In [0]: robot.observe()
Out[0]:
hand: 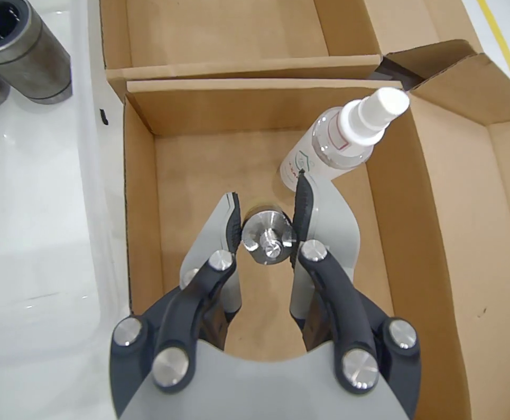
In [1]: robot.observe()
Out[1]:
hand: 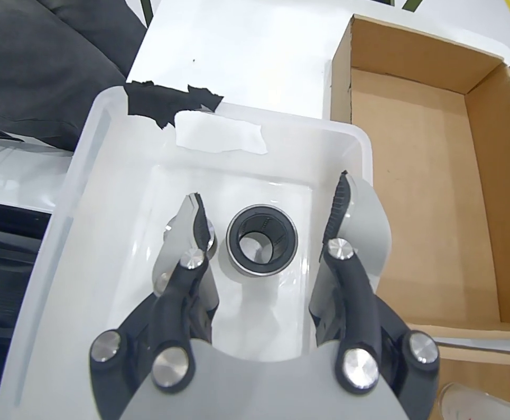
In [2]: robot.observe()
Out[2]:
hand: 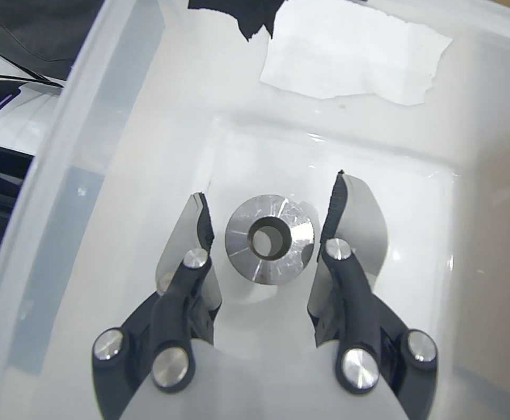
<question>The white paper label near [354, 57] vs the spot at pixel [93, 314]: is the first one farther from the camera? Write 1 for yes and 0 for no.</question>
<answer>0</answer>
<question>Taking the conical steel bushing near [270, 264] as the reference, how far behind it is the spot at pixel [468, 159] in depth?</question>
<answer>3.6 cm</answer>
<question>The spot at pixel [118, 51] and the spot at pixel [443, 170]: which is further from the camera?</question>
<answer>The spot at pixel [443, 170]</answer>
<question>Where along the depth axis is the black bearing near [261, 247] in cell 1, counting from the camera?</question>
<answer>24.8 cm</answer>
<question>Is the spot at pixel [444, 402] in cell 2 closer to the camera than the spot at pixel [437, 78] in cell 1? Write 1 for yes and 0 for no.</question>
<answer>1</answer>
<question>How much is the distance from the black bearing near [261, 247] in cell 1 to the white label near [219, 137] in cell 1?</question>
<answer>11.1 cm</answer>
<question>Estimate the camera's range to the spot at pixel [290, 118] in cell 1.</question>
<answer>17.7 cm</answer>
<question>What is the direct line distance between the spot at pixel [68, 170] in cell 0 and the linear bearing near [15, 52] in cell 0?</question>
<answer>9.2 cm</answer>
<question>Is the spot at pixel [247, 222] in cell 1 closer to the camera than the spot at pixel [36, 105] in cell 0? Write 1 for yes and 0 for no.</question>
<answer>1</answer>
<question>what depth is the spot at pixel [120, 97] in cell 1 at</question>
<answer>17.5 cm</answer>
